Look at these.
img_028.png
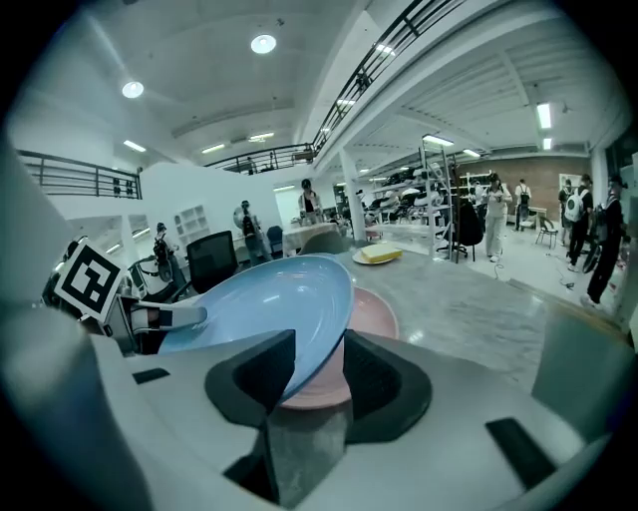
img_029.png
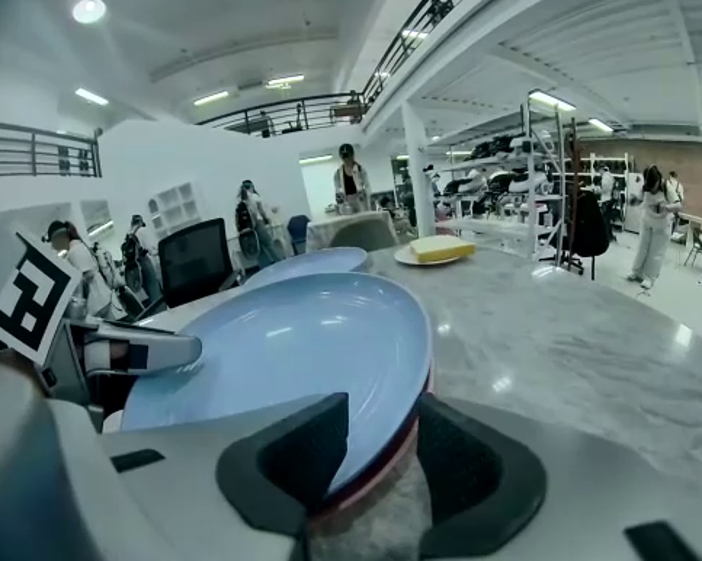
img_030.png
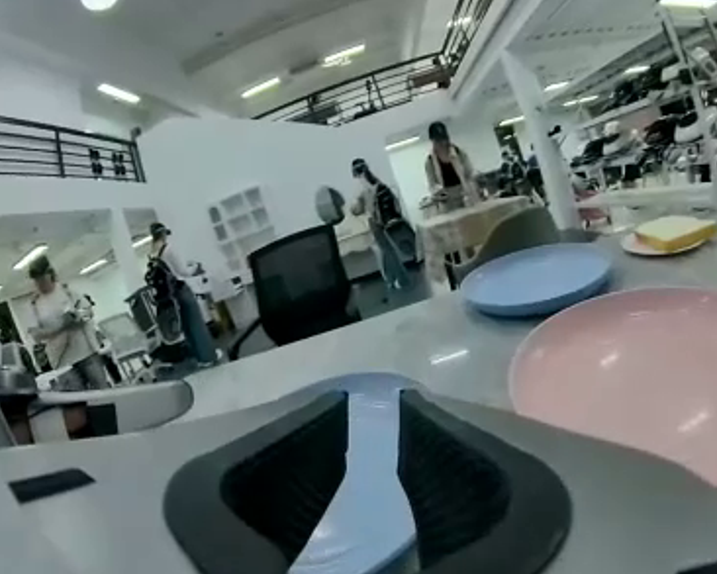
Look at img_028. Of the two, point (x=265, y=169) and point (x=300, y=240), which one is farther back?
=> point (x=265, y=169)
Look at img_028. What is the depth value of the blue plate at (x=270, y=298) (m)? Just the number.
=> 0.2
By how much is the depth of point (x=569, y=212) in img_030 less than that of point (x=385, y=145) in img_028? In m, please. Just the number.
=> 0.6
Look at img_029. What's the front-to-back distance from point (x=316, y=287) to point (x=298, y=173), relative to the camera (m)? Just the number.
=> 3.6
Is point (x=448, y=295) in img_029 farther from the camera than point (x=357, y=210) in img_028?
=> Nope.
